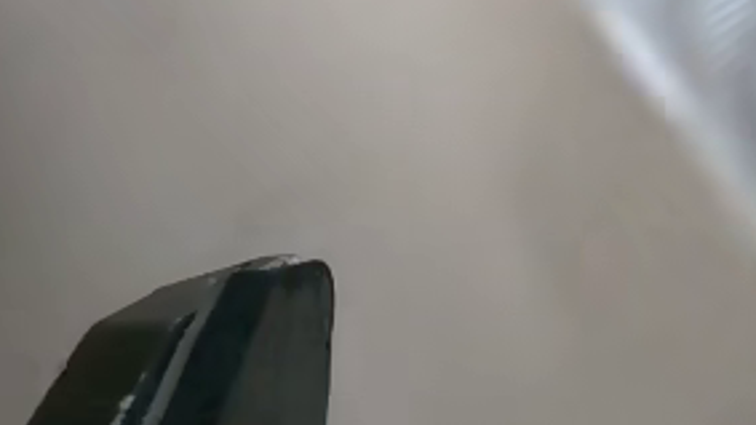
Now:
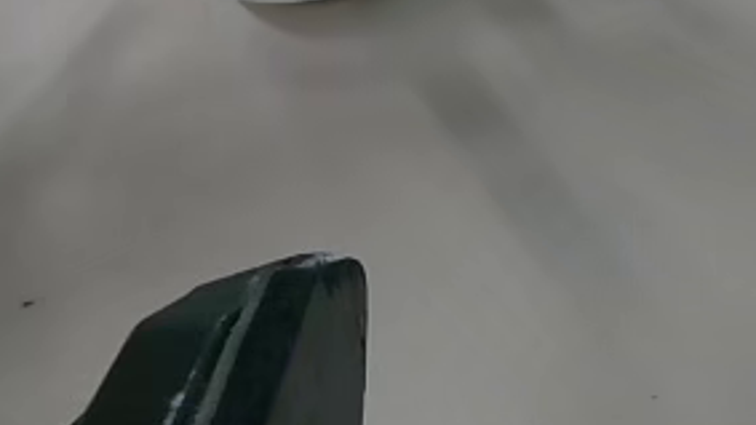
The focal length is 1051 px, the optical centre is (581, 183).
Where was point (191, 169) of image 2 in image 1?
out of view
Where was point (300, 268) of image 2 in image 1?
on the gripper
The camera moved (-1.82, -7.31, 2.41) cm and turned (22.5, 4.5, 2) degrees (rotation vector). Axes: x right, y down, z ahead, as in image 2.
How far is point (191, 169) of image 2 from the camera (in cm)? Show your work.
Same point in image 1: out of view, so can't triangulate
Estimated depth ≈ 27.6 cm
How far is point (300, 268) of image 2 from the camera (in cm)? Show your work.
Same point in image 1: it moves with the camera, so can't triangulate
Estimated depth ≈ 8.4 cm
